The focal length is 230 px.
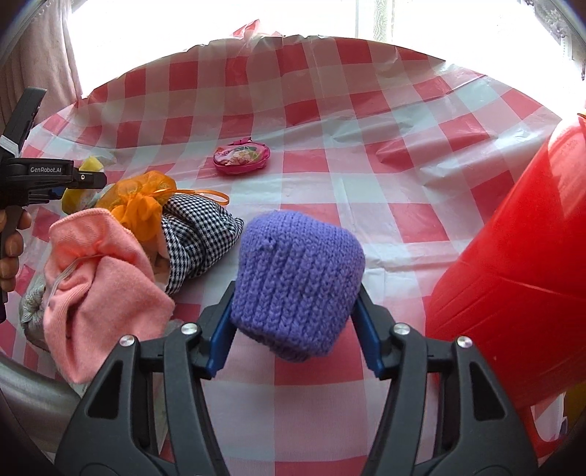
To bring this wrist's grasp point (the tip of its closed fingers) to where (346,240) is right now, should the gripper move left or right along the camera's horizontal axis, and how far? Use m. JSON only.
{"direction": "right", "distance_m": 0.023}

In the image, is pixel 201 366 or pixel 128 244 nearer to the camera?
pixel 201 366

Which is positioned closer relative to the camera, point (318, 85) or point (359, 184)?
point (359, 184)

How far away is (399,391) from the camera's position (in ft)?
0.15

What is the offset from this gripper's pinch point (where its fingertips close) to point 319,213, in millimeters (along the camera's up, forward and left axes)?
(50, 83, -20)

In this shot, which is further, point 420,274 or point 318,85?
point 318,85

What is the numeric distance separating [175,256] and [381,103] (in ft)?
1.12

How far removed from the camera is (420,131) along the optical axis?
247mm

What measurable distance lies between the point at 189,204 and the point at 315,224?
0.11 metres

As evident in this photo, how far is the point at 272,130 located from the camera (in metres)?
0.33

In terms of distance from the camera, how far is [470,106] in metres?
0.20

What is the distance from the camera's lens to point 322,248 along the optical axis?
0.320 feet

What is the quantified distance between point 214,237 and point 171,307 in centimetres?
6.6

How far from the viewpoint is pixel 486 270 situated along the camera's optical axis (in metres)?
0.08

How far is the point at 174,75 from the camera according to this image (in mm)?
291

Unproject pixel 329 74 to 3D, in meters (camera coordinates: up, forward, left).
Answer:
(0.247, 0.299, -0.053)

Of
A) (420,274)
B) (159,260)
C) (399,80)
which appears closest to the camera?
(159,260)

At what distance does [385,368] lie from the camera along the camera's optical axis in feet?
0.20

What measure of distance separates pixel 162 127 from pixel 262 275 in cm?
38.6

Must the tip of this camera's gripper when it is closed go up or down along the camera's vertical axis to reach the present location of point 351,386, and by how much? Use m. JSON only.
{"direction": "down", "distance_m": 0.061}

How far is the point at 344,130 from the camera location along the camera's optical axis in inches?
11.93

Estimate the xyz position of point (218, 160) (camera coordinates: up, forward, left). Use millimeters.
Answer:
(82, 254, 94)

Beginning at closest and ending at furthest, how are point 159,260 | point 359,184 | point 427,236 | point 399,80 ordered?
point 159,260 < point 427,236 < point 359,184 < point 399,80

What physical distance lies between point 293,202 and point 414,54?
0.35 meters

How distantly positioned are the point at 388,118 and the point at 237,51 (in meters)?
0.27

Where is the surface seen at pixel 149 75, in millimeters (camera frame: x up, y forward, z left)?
(284, 279, 272)

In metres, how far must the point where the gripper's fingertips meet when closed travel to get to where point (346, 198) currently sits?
0.13
